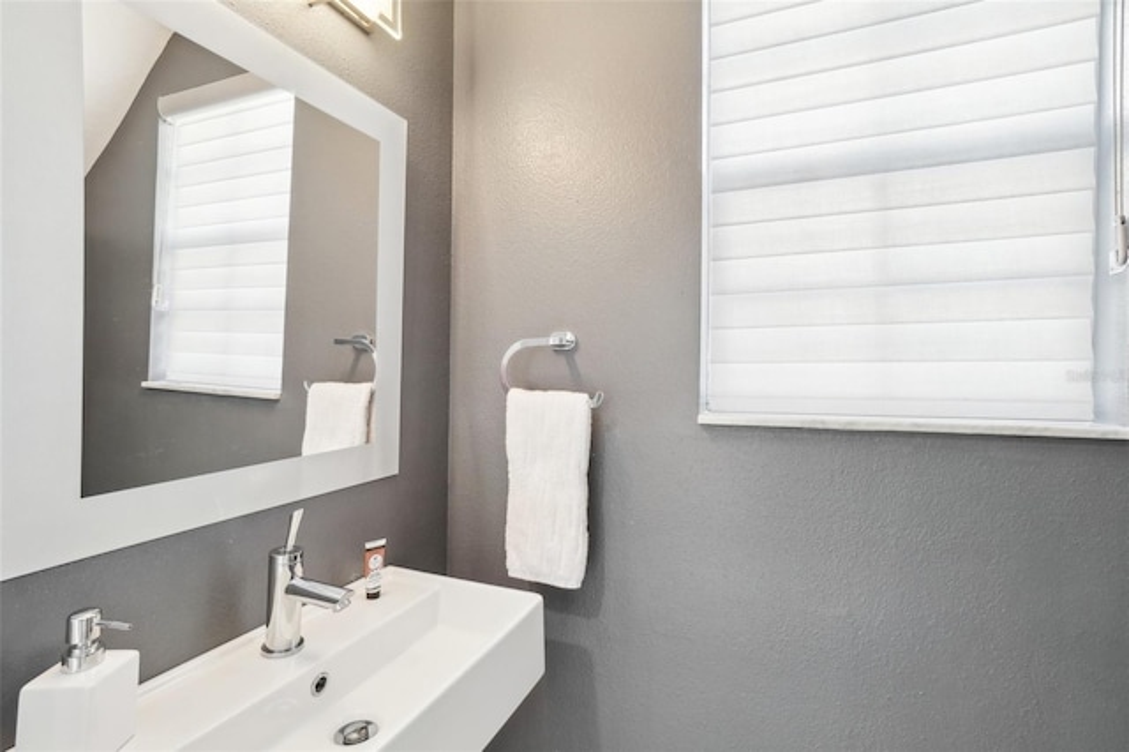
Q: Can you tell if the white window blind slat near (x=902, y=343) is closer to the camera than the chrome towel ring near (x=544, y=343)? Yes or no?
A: yes
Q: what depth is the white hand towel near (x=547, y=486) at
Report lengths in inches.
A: 45.7
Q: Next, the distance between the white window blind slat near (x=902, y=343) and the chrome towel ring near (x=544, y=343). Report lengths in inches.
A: 23.4
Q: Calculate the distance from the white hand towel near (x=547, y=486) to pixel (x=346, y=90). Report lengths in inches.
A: 29.0
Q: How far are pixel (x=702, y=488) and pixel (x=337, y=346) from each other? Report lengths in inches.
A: 25.8
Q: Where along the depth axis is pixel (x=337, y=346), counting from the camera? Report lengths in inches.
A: 41.6
